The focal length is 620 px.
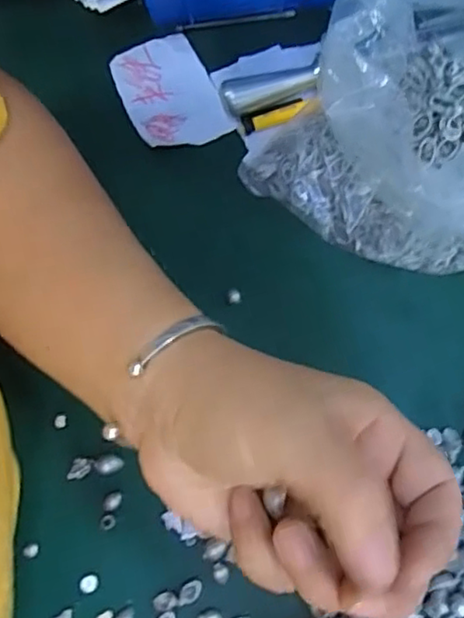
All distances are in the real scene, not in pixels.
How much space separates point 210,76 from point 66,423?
0.697 feet

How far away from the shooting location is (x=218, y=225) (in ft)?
1.148

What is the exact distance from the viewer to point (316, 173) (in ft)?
1.089

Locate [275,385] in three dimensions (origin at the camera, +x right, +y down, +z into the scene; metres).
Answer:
(0.016, 0.024, 0.206)

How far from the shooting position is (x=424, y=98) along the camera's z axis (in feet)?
1.020

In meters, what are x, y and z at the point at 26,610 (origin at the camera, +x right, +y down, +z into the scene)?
(-0.088, 0.133, 0.309)

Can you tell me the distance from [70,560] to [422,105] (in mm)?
284

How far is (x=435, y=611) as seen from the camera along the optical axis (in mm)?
285

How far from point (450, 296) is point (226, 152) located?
0.504 ft

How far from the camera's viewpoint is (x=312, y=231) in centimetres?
34.2

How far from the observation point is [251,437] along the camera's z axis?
0.633 ft

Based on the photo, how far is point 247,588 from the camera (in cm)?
30.3

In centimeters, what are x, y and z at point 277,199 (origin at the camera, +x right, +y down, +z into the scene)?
(2.8, -6.4, 34.9)

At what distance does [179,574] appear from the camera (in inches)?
12.07

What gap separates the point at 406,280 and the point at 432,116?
0.297ft

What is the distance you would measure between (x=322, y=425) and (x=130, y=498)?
0.154 metres

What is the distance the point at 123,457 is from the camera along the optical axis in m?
0.319
